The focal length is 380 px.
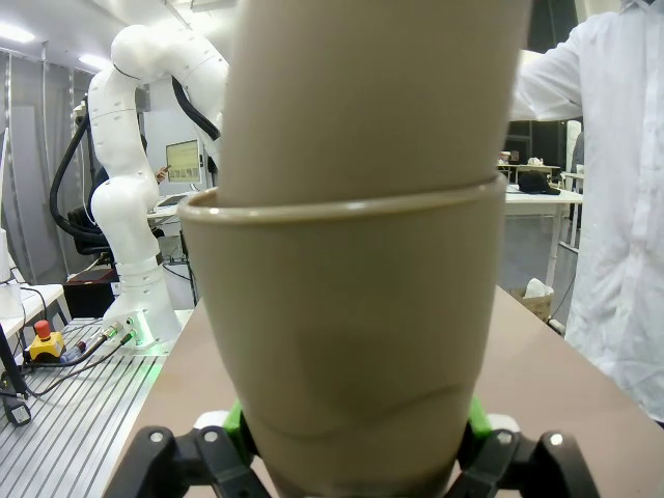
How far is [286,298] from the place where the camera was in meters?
0.07

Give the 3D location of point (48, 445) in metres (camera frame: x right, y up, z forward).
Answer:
(-0.502, -0.327, 0.457)

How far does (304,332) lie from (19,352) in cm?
108.2

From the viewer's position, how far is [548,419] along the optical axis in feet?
1.10

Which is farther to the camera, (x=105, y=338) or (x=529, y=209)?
(x=529, y=209)

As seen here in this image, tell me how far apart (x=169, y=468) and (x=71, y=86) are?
18.299 feet

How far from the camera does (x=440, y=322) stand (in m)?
0.07

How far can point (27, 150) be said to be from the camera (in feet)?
9.94

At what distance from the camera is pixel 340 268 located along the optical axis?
0.06 meters

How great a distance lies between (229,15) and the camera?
3.20m

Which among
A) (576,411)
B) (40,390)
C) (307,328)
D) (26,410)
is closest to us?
(307,328)

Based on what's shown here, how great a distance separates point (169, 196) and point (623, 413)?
332.7 cm

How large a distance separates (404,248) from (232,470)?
6.8cm

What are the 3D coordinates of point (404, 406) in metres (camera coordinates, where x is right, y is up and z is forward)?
(0.016, -0.032, 0.077)

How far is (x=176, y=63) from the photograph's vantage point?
0.67 m

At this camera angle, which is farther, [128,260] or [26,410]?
[128,260]

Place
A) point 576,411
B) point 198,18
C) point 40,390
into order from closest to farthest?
point 576,411
point 40,390
point 198,18

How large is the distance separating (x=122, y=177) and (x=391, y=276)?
0.80 metres

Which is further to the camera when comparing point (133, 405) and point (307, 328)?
point (133, 405)

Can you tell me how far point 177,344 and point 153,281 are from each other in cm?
29.2

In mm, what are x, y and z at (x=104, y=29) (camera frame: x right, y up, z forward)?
(-2364, 2395, 2790)

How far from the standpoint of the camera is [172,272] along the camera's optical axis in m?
2.35

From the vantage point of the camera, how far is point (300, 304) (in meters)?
0.07
